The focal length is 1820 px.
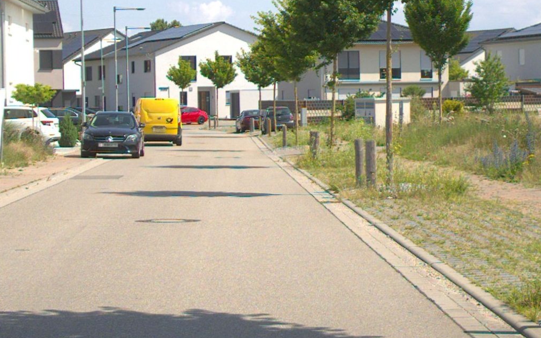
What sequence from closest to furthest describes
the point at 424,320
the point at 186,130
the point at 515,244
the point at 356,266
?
the point at 424,320, the point at 356,266, the point at 515,244, the point at 186,130

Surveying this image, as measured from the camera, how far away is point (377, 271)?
53.4 feet

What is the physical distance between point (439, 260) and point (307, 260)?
4.06 ft

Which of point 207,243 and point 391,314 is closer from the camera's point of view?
point 391,314

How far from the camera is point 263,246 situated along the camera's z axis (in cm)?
1901

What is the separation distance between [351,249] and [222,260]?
2.00 m

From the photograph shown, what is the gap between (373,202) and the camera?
89.2 feet

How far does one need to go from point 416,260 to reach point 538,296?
4292 mm

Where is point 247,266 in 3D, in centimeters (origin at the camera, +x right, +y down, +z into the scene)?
(-21, 88, 1658)

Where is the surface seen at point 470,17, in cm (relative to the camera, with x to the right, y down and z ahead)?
(653, -489, 5925)

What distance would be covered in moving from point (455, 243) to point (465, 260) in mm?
2043

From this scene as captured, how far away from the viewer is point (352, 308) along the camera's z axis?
13.1 meters

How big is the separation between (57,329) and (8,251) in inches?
257

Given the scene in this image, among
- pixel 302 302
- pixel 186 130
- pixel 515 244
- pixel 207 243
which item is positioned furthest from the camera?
pixel 186 130

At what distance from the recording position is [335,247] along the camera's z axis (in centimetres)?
1891

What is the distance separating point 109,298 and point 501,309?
116 inches

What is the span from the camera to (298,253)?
1833cm

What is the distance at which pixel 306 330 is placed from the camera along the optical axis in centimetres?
1181

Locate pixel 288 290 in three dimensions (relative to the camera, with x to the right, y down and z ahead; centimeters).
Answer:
(14, 95, 1440)

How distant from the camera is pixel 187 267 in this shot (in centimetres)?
1652

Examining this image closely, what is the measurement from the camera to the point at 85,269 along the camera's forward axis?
1626cm

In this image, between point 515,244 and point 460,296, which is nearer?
point 460,296
